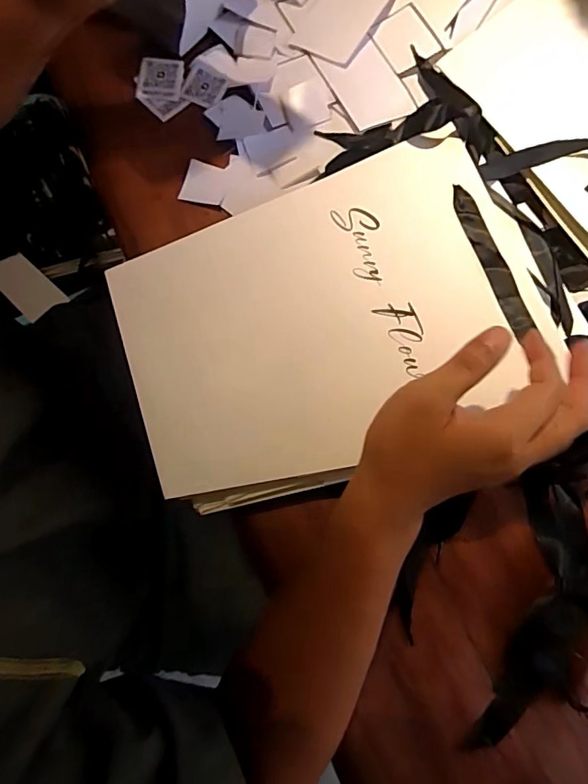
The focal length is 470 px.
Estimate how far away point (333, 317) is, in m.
0.388
